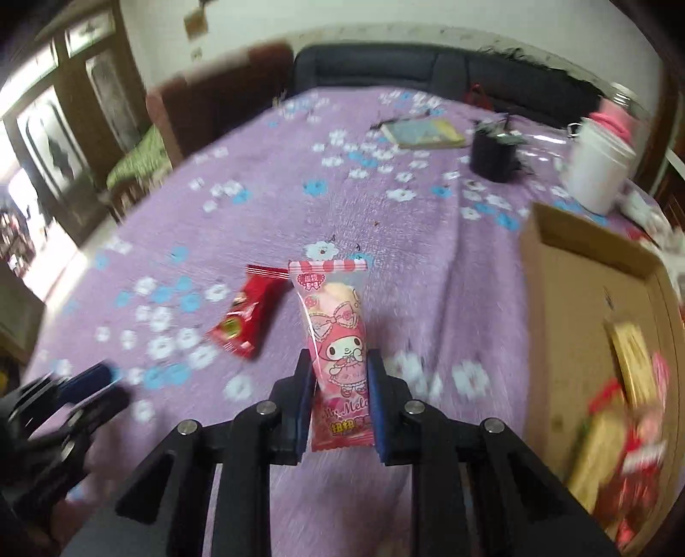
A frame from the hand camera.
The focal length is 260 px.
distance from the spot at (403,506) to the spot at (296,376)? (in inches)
~3.9 inches

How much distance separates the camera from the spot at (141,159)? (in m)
~1.517 metres

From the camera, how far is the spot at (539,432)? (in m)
~0.099 metres

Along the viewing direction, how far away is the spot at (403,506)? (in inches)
~4.1 inches

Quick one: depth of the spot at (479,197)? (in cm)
~23.0 centimetres

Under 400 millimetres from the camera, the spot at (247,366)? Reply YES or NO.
YES

